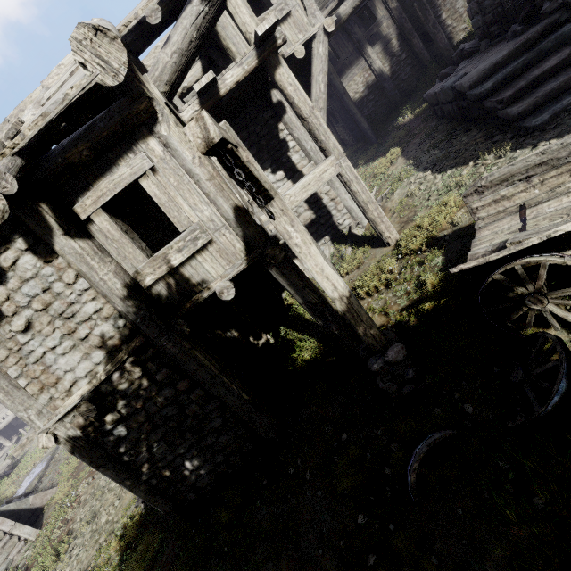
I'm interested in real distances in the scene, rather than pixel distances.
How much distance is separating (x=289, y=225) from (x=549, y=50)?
350 inches

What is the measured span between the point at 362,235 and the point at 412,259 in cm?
257

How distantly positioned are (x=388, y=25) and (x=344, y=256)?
13825 mm

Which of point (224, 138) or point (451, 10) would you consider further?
point (451, 10)

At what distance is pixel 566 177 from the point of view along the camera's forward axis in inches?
157

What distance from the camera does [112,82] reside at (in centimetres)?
335

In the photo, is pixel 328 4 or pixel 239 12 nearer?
pixel 239 12

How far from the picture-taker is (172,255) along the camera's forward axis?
451 centimetres

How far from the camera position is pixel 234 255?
4.73m

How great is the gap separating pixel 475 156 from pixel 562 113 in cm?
171

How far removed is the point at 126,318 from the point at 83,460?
2906 mm

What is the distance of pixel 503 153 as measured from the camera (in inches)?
262

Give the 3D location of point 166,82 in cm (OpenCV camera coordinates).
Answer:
(-242, -412, 580)

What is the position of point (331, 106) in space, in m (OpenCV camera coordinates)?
(2.52, -9.82, 15.68)

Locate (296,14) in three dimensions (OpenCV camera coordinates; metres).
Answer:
(0.30, -7.34, 7.74)

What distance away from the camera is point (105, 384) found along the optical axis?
4.93 meters

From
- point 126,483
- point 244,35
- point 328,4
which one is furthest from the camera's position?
point 328,4

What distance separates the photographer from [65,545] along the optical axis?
342 inches

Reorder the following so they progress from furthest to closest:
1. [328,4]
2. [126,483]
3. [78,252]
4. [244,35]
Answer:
[328,4] → [244,35] → [126,483] → [78,252]

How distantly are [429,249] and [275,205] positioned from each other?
4.48 m

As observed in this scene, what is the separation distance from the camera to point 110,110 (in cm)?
388

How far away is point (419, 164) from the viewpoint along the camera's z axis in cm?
957

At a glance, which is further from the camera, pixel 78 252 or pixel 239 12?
pixel 239 12
